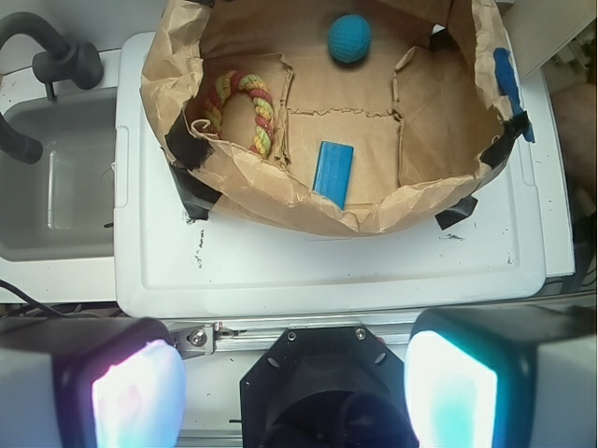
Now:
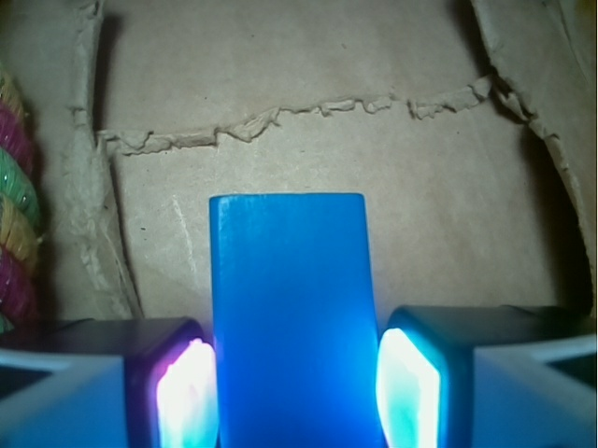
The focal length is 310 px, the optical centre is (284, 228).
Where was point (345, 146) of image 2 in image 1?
[345, 121]
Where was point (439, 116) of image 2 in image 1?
[375, 117]
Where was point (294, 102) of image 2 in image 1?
[335, 107]
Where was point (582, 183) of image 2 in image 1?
[420, 144]
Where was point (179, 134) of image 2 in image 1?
[304, 110]
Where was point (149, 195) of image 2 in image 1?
[295, 124]
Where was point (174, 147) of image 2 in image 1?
[302, 113]
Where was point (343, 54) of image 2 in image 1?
[351, 96]
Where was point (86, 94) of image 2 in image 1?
[284, 97]
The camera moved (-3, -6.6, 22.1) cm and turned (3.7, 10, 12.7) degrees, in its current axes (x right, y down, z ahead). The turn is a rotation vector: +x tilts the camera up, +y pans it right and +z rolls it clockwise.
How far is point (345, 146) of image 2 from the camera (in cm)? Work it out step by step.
In image 1: (345, 121)
Lens distortion: small
With the camera's turn undone = (345, 121) rotated by (-3.7, -10, -12.7) degrees = (268, 139)
Disparity in x = 268 - 345 = -77 px
Pixels from centre = 268 - 284 = -16 px
Depth = (focal length * move right - pixels from centre * move ahead) / disparity = (310 * (-3) - (-16) * 22.1) / (-77) = (-930 - (-353.6)) / (-77) = -576.4 / (-77) = 7.5 cm
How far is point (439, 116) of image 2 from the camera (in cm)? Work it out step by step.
In image 1: (375, 117)
Lens distortion: small
With the camera's turn undone = (375, 117) rotated by (-3.7, -10, -12.7) degrees = (295, 131)
Disparity in x = 295 - 439 = -144 px
Pixels from centre = 295 - 284 = 11 px
Depth = (focal length * move right - pixels from centre * move ahead) / disparity = (310 * (-3) - 11 * 22.1) / (-144) = (-930 - 243.1) / (-144) = -1173.1 / (-144) = 8.1 cm
